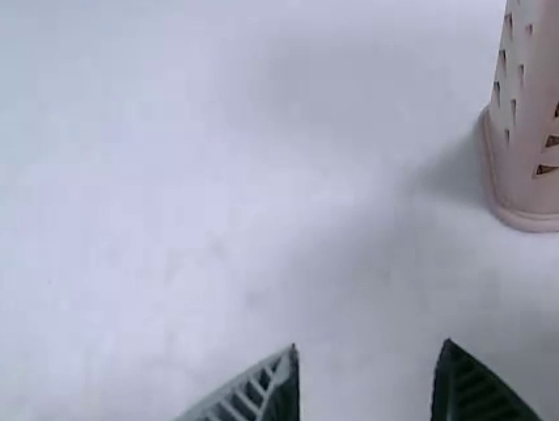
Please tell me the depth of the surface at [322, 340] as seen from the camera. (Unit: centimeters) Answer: 24.6 cm
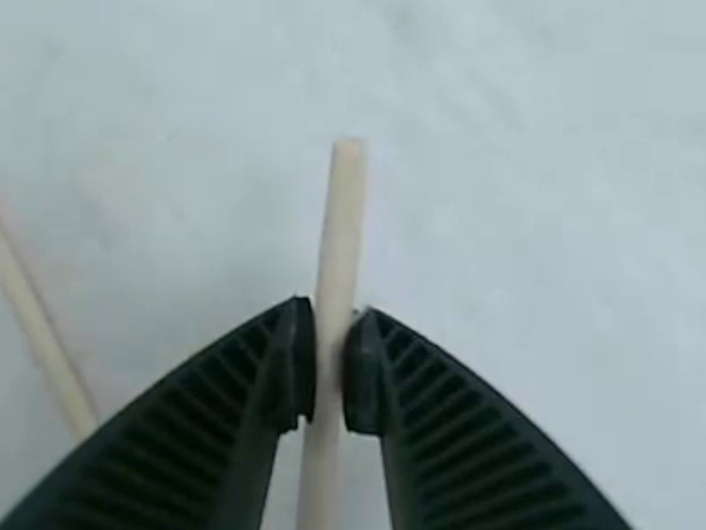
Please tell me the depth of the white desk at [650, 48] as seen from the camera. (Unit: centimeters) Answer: 14.8 cm
